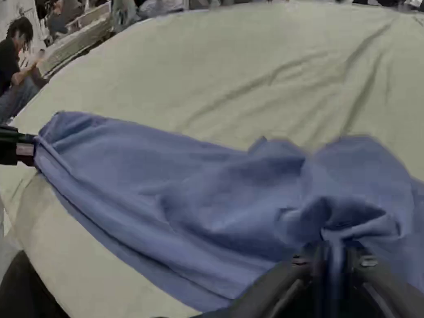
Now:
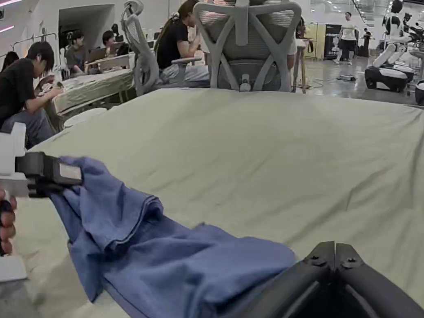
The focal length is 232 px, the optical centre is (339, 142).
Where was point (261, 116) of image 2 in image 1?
[222, 23]
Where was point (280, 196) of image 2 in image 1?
[210, 78]
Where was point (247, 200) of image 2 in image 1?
[180, 85]
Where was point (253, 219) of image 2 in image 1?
[179, 98]
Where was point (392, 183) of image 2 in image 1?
[329, 61]
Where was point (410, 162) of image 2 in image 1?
[359, 46]
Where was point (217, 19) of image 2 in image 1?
out of view
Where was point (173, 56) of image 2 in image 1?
out of view
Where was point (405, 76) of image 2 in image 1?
out of view
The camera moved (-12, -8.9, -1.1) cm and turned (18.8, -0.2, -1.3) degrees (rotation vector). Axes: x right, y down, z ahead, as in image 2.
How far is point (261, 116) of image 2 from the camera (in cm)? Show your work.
Same point in image 1: (222, 23)
Lens distortion: too large to triangulate
Depth by eye ~ 75.9 cm
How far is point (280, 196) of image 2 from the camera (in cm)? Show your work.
Same point in image 1: (210, 78)
Lens distortion: too large to triangulate
Depth by eye ~ 38.3 cm
